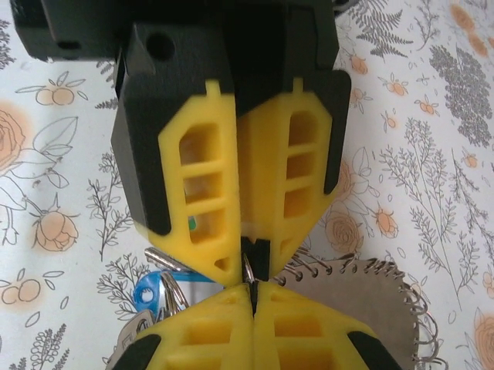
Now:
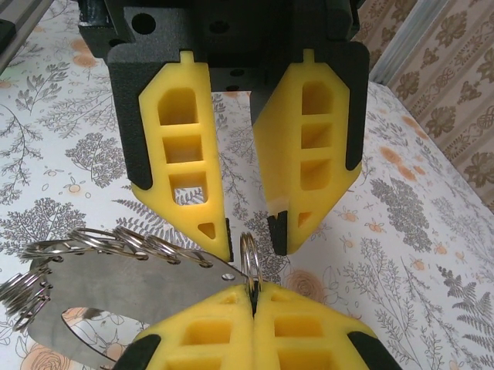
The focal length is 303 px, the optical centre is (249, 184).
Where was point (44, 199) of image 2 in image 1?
out of view
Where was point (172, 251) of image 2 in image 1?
moved
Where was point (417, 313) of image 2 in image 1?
[458, 216]
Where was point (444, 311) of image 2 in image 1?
[488, 218]
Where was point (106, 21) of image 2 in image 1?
moved
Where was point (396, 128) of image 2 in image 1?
out of view
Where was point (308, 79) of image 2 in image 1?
moved
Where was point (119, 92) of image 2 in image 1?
moved
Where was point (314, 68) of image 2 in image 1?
moved
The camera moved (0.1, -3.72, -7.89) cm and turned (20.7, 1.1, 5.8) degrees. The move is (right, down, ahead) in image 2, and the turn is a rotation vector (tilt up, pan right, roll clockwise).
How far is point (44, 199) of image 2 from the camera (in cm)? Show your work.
Same point in image 1: out of view, so can't triangulate
Depth ≈ 25.2 cm
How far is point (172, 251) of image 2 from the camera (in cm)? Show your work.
Same point in image 1: it moved, so can't triangulate
Depth ≈ 10.9 cm
